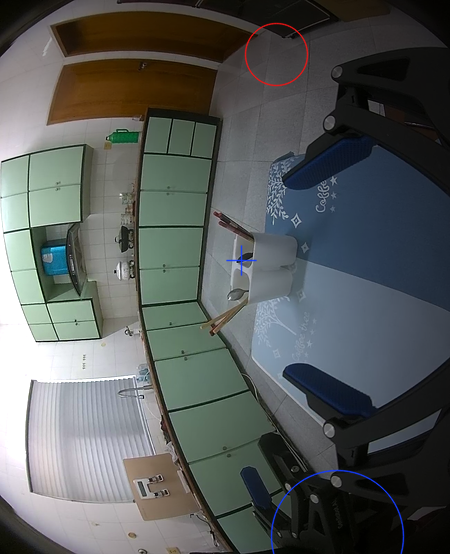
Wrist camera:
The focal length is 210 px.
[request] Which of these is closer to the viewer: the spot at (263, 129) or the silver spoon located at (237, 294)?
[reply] the silver spoon located at (237, 294)
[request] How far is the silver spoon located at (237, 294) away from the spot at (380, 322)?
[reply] approximately 0.30 metres
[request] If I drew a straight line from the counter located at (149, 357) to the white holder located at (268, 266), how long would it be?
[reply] approximately 1.64 metres
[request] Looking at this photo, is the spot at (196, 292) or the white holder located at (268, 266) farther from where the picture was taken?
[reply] the spot at (196, 292)
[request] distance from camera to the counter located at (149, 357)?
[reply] approximately 1.69 metres
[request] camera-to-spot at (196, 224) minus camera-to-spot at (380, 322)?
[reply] approximately 1.93 metres
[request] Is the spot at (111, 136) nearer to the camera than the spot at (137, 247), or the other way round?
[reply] the spot at (111, 136)
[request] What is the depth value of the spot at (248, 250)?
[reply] approximately 0.45 metres
